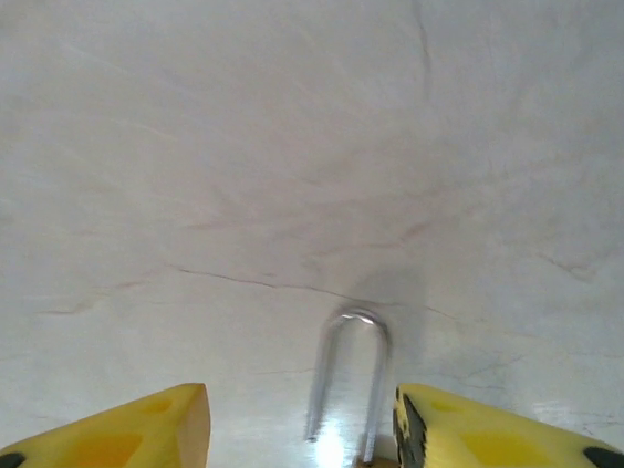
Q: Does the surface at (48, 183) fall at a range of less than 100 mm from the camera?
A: no
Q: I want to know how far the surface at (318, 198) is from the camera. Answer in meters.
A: about 0.154 m
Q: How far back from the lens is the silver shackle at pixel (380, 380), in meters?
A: about 0.155 m
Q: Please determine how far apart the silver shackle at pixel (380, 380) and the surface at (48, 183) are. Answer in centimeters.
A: about 15.7 cm
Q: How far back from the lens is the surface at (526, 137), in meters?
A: about 0.138 m
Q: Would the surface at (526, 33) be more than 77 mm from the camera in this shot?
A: yes
